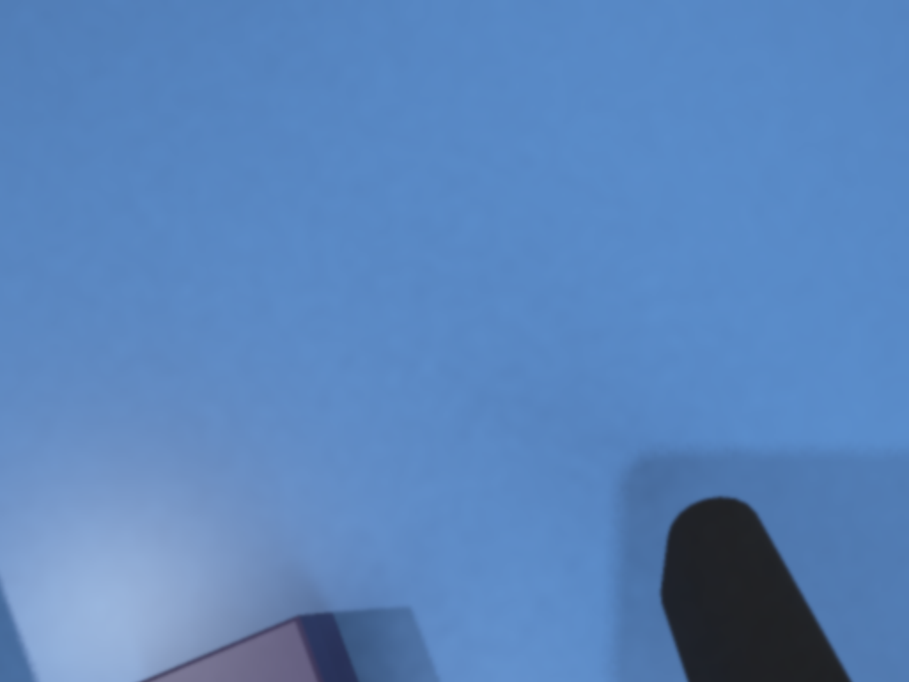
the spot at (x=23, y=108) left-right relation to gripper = Left
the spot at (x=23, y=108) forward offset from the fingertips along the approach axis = 0.066 m
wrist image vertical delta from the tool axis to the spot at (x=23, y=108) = 0.045 m up
